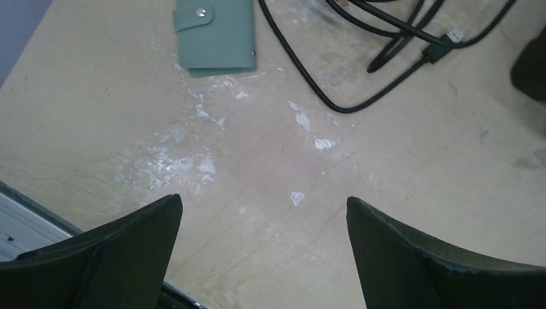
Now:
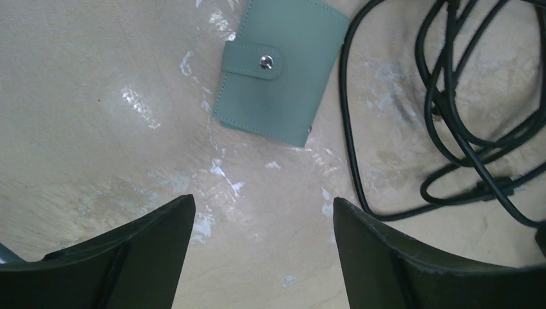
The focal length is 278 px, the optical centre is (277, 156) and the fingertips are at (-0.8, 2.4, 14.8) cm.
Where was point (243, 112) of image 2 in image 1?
[200, 56]
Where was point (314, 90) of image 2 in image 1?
[243, 18]
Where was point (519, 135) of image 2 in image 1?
out of view
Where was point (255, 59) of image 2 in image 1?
[193, 13]
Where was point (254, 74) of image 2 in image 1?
[196, 24]
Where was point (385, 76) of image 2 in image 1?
out of view
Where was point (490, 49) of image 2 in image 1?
out of view
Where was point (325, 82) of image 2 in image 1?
[250, 13]
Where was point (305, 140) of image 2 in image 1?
[255, 63]
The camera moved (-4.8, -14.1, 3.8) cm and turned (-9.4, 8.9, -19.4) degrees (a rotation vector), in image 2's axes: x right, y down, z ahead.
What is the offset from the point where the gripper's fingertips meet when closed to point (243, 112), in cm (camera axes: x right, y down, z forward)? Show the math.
Match in image 1: (200, 56)
Lens distortion: small
Without the rotation = (200, 56) rotated by (9.4, -8.9, 19.4) degrees = (195, -37)
Disparity in y = -37 − 112 = -149 px
Pixels from centre = -37 − 156 = -193 px
Depth = (focal length × move down − pixels from centre × move ahead) / disparity = (278 × (-14.1) − (-193) × 3.8) / (-149) = (-3919.8 − (-733.4)) / (-149) = -3186.4 / (-149) = 21.4 cm
Right of the camera = (x − centre x) × depth / focal length = (243 − 277) × 21.4 / 278 = -2.6 cm
Down from the camera = (y − centre y) × depth / focal length = (112 − 156) × 21.4 / 278 = -3.4 cm
Offset = (right, down, depth) − fingertips = (-2.6, -3.4, 21.4) − (-0.8, 2.4, 14.8) = (-1.8, -5.8, 6.6) cm
Would the fingertips close on that exact spot? no
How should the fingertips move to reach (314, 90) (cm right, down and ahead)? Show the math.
Match in image 1: (243, 18)
Lens distortion: small
Without the rotation = (243, 18) rotated by (9.4, -8.9, 19.4) degrees = (256, -59)
Disparity in y = -59 − 90 = -149 px
Pixels from centre = -59 − 156 = -215 px
Depth = (focal length × move down − pixels from centre × move ahead) / disparity = (278 × (-14.1) − (-215) × 3.8) / (-149) = (-3919.8 − (-817)) / (-149) = -3102.8 / (-149) = 20.8 cm
Right of the camera = (x − centre x) × depth / focal length = (314 − 277) × 20.8 / 278 = 2.8 cm
Down from the camera = (y − centre y) × depth / focal length = (90 − 156) × 20.8 / 278 = -4.9 cm
Offset = (right, down, depth) − fingertips = (2.8, -4.9, 20.8) − (-0.8, 2.4, 14.8) = (3.6, -7.3, 6.0) cm
Would the fingertips close on that exact spot? no
